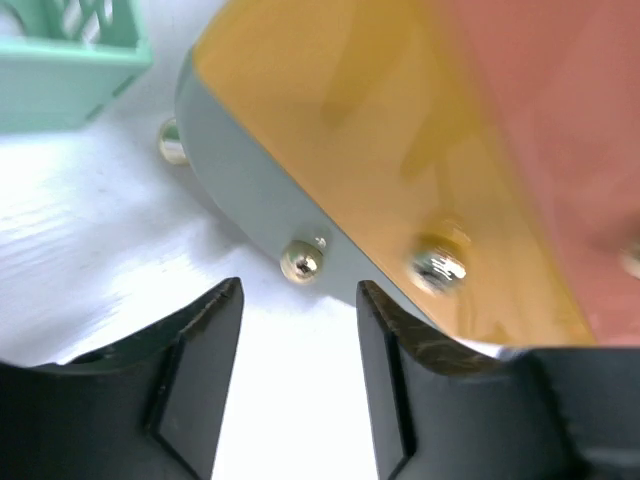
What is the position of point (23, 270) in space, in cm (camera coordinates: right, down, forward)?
(-12.6, 1.2, 17.0)

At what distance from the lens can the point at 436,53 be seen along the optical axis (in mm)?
97

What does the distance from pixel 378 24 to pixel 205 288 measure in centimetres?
17.7

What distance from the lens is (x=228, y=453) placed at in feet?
0.78

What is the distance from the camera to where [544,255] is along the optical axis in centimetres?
14.2

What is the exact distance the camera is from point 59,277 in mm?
179

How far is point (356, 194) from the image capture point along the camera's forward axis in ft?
0.47

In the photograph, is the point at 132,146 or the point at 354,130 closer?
the point at 354,130

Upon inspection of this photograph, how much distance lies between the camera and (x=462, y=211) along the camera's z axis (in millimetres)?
135

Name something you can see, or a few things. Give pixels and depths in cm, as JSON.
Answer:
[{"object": "small brass knob", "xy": [300, 262], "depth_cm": 20.2}]

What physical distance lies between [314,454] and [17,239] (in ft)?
0.78

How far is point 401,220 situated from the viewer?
0.15m

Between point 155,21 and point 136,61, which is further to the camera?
point 155,21

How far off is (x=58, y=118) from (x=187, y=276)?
0.332ft

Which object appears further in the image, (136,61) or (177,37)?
(177,37)

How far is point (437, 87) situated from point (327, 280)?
13.9 centimetres

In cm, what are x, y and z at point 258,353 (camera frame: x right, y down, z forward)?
(-3.5, 7.2, 25.7)

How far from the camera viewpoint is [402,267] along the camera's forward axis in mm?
173
